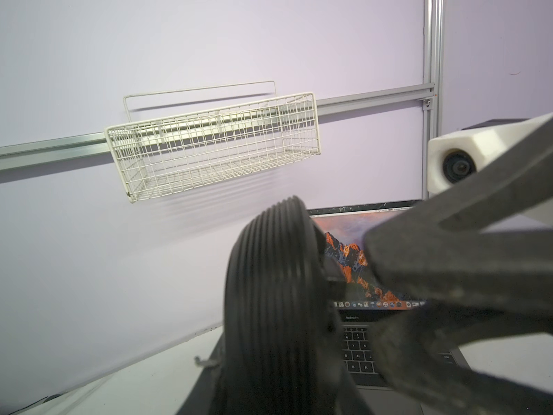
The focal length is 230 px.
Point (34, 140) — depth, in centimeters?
About 35.3 cm
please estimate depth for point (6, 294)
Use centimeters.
About 39.2 cm
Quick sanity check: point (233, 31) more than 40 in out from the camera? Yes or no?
No
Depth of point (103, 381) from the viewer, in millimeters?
About 429 mm
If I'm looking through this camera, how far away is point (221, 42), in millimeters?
About 411 mm
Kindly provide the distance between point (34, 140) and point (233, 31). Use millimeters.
About 357 mm
